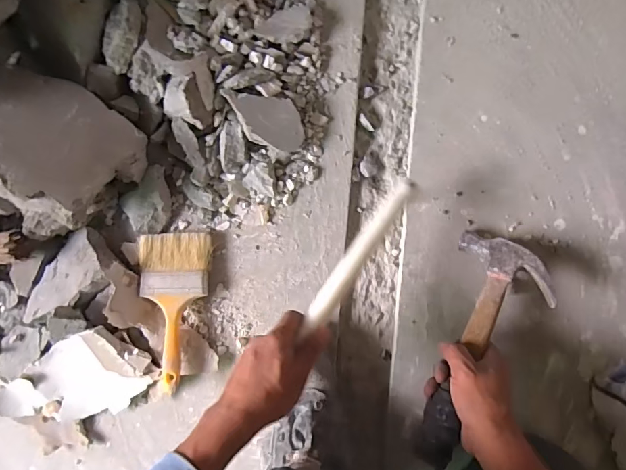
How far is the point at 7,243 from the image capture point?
55.5 cm

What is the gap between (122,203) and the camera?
2.010 ft

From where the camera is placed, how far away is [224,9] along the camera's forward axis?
56.4cm

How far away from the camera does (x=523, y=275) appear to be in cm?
54.0

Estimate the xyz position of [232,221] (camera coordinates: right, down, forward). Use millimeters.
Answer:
(-114, -19, 599)

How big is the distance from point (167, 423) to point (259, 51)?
0.546m

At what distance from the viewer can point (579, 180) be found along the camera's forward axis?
1.750 ft

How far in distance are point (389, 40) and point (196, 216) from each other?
371 mm

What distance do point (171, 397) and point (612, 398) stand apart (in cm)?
58.5

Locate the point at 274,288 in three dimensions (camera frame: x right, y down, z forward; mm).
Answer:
(-55, 76, 595)

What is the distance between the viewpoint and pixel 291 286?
23.14 inches

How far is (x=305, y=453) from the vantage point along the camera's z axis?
0.485 m

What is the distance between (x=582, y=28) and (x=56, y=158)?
67.6cm

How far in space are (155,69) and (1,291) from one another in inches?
15.81

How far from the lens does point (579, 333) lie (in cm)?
53.2

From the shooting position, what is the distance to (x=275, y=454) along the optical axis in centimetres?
50.3

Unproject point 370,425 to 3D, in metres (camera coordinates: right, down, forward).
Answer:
(0.082, 0.270, 0.588)

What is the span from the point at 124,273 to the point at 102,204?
0.335 ft
